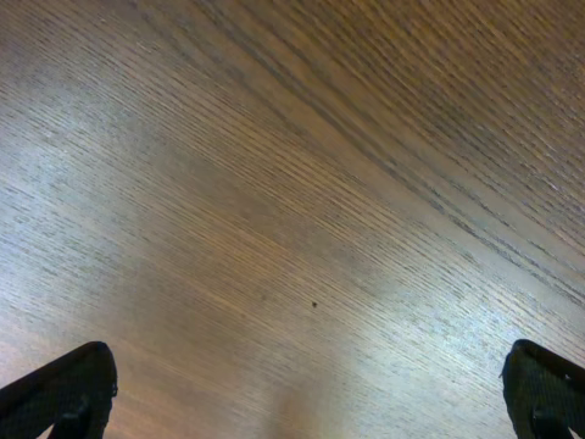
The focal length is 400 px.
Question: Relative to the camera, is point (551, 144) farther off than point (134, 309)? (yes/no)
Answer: no

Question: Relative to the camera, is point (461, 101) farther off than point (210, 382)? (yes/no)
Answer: no

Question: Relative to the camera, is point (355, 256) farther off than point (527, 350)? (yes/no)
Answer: yes

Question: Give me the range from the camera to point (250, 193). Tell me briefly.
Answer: Roughly 7 inches from the viewpoint.

